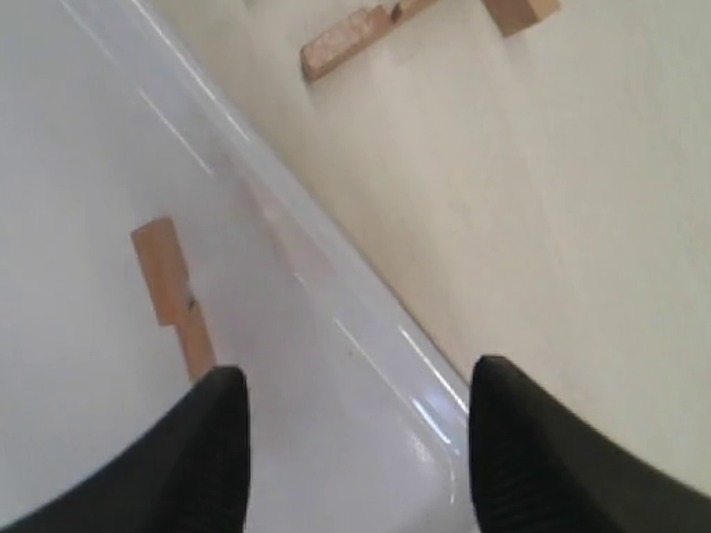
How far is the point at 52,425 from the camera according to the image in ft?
0.631

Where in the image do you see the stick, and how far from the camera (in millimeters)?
(174, 295), 176 millimeters

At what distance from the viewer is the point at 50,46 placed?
0.570ft

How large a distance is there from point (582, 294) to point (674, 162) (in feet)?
0.148

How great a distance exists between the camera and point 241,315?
0.192 meters

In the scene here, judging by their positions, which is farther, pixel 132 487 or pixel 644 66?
pixel 644 66

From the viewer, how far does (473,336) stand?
20.2cm

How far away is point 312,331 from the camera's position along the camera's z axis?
19.5cm

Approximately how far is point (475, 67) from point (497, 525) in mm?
126

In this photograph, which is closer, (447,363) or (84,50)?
(84,50)

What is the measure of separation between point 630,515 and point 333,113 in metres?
0.138

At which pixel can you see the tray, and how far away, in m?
(2, 224), 0.181 m

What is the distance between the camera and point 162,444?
88mm

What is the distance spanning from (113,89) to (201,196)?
0.035 m

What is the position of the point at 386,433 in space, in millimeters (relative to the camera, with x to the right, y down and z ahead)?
(9, 49, 204)

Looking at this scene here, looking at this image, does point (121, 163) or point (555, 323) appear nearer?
point (121, 163)

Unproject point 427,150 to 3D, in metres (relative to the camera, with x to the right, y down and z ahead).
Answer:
(0.020, -0.032, 0.190)

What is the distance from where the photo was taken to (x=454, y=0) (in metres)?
0.184

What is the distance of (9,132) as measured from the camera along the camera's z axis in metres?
0.177
